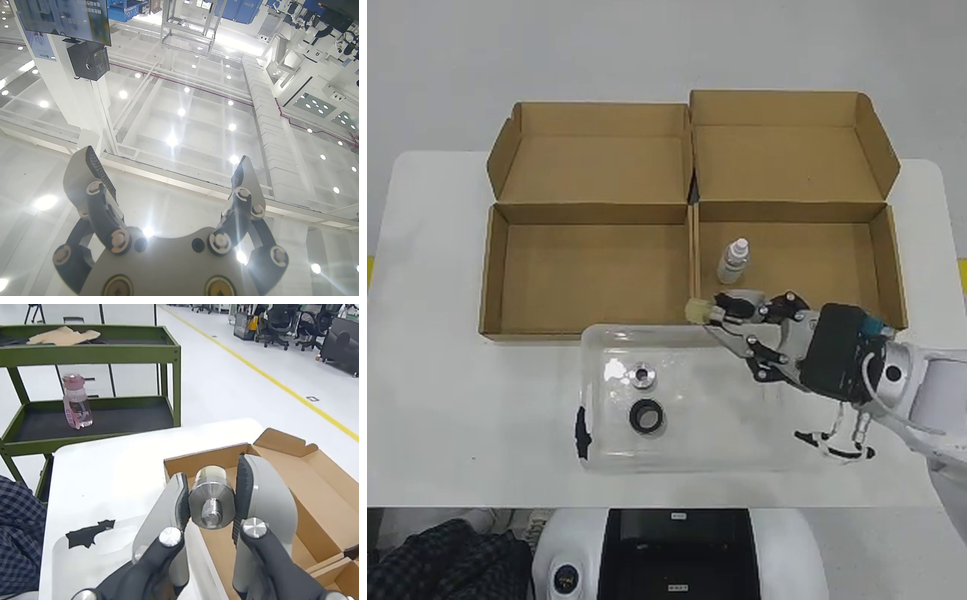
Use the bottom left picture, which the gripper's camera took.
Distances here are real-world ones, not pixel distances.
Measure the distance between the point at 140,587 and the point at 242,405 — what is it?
7.177 ft

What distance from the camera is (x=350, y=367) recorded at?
2.865 m

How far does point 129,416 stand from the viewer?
3.801ft

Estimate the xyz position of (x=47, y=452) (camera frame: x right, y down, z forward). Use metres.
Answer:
(-0.480, 0.004, 0.949)

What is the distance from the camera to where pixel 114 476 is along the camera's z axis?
1.902ft

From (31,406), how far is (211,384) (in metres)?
1.715

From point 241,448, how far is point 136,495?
0.263 metres

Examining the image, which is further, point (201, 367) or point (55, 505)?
point (201, 367)

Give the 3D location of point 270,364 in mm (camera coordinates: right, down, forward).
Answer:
(1183, -1165, 3060)

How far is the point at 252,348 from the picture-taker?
367.5cm

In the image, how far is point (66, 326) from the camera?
1.057 m

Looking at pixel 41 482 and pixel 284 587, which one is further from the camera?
pixel 41 482

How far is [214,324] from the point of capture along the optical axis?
4911mm

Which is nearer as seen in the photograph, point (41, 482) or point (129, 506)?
point (129, 506)

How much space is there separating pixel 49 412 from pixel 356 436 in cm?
206.2

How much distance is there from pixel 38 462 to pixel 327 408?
7.717 ft

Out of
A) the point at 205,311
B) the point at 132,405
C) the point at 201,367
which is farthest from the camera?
the point at 205,311

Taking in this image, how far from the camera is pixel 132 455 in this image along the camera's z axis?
0.639m

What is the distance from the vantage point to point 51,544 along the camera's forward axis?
1.475 feet

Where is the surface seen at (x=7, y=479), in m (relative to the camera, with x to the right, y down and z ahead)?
(-0.468, 0.077, 0.709)

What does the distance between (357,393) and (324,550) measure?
2.804 metres

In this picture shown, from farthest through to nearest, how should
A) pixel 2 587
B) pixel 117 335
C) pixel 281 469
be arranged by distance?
pixel 117 335 → pixel 2 587 → pixel 281 469

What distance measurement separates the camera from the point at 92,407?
3.936ft
